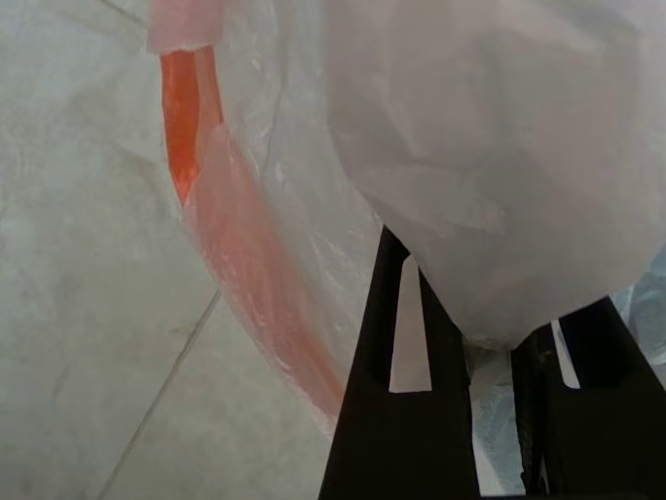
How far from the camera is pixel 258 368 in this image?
47.8cm

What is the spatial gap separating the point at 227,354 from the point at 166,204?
0.119 m

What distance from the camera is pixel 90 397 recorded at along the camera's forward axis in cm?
51.1

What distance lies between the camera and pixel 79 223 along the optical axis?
44.5 cm

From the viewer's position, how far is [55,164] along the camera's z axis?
0.427 metres

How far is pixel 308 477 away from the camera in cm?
51.8

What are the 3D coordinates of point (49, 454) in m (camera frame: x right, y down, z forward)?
(-0.224, 0.163, 0.544)

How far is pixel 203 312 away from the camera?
46.1cm

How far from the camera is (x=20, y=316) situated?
1.597 ft

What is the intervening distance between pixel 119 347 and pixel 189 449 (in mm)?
102

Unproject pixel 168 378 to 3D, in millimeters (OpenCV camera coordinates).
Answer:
(-120, 95, 494)

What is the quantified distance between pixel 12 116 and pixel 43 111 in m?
0.022

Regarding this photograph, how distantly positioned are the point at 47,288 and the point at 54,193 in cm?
7.4

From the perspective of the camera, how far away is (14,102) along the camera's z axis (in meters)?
0.413

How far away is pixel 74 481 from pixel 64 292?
18.1 centimetres

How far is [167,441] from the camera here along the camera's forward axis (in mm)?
520

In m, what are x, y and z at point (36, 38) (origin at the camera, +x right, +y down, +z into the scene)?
(-0.172, -0.125, 0.392)

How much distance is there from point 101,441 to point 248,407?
127 millimetres
